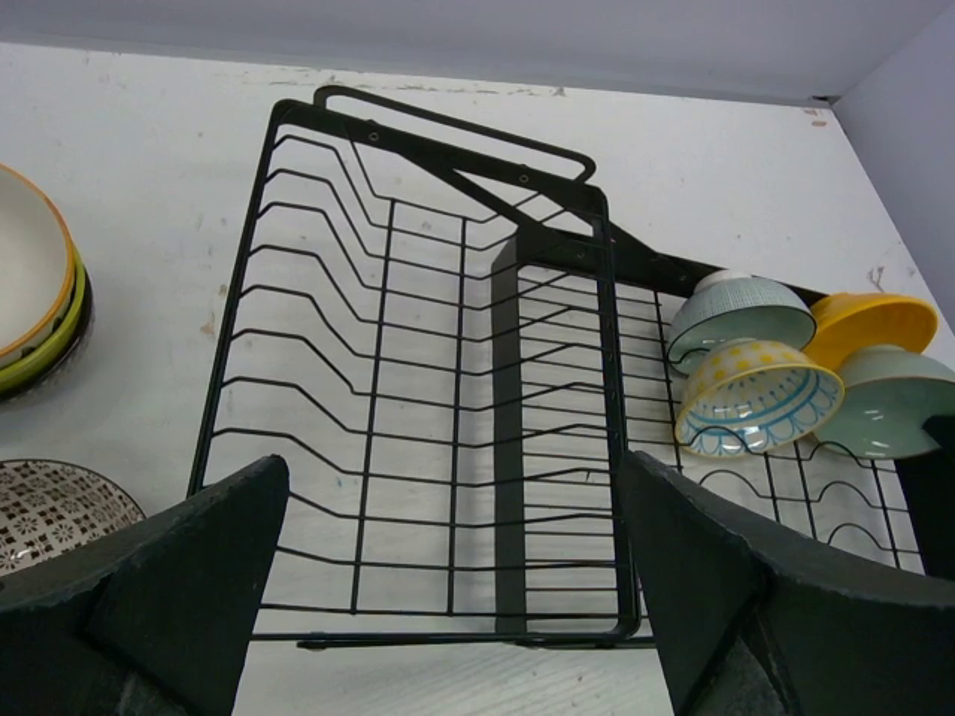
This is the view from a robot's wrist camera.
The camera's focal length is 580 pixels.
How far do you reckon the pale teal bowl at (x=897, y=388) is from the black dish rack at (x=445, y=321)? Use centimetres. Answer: Around 36.0 centimetres.
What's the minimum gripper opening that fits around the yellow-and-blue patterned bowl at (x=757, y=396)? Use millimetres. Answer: About 117 millimetres, judging by the image.
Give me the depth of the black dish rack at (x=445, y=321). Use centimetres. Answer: 44.3 centimetres, roughly.
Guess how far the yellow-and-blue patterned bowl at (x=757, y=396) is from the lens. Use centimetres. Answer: It's about 47.7 centimetres away.
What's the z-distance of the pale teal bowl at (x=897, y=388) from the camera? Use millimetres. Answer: 454 millimetres or so.
